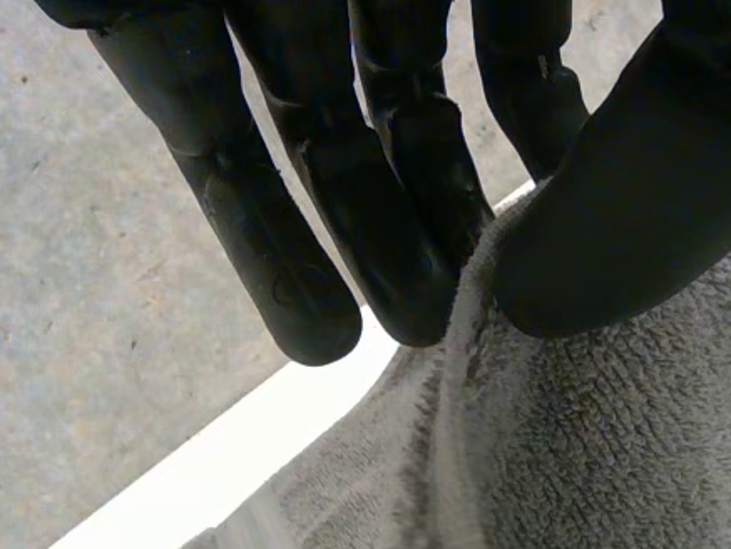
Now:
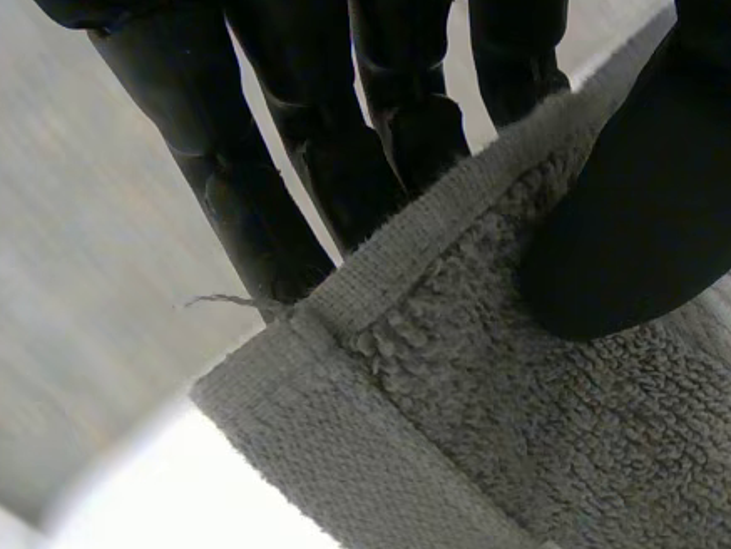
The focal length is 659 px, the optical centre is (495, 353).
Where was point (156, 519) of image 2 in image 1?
out of view
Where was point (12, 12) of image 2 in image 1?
out of view
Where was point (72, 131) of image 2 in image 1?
out of view
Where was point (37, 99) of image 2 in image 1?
out of view
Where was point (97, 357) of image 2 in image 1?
out of view
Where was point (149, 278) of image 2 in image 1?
out of view
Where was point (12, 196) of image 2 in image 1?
out of view
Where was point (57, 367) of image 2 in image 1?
out of view
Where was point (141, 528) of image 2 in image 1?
out of view
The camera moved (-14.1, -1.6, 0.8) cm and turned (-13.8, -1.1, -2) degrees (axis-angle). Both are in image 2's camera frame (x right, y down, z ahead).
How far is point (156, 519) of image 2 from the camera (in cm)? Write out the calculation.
Match in image 1: out of view, so can't triangulate
Depth by eye ≈ 50.2 cm
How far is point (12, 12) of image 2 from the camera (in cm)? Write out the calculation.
Match in image 1: out of view, so can't triangulate
Depth by eye ≈ 44.3 cm
